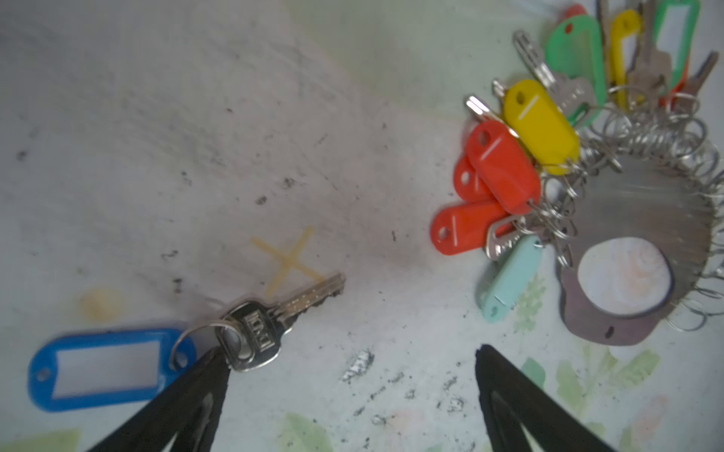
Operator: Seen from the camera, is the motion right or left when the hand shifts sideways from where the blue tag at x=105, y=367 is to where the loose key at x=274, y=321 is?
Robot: right
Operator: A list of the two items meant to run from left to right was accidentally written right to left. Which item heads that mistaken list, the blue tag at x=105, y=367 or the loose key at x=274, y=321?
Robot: the loose key
